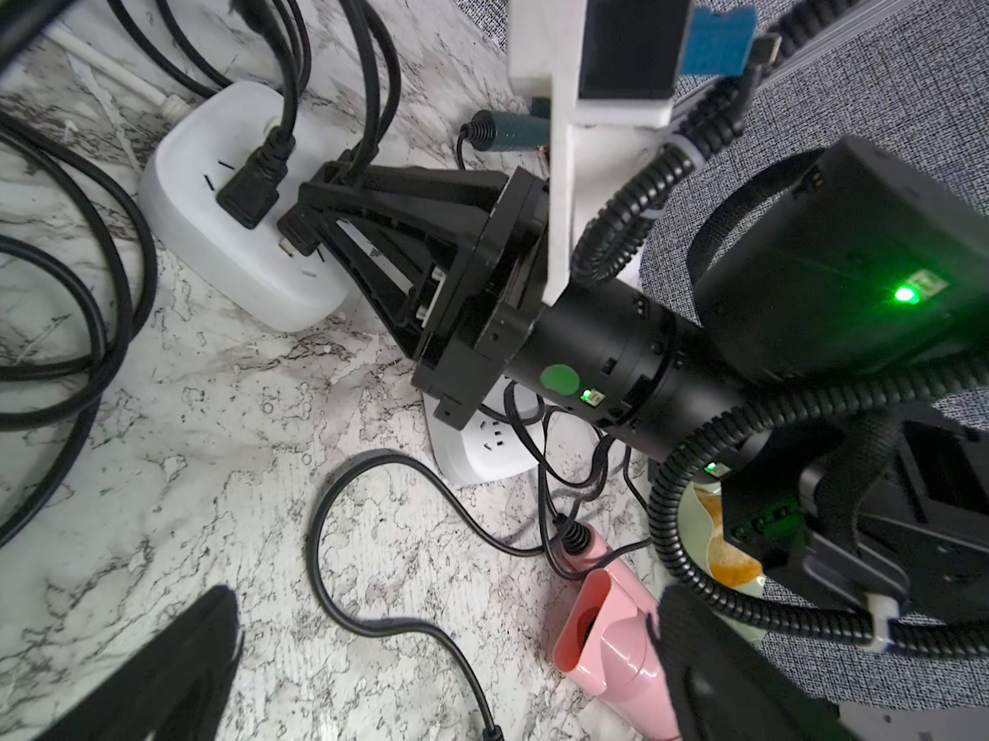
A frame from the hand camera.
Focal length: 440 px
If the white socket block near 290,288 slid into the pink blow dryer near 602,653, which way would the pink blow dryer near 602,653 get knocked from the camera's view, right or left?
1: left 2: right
2
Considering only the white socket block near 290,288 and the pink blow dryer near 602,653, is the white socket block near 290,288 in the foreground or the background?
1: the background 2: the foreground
2
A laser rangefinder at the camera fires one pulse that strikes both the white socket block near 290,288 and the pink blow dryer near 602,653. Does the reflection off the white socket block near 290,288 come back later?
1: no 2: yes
1
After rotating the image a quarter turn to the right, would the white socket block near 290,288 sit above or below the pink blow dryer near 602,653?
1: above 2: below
1
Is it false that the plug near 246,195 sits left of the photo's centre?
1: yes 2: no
2
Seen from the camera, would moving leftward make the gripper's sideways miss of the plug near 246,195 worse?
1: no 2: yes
1
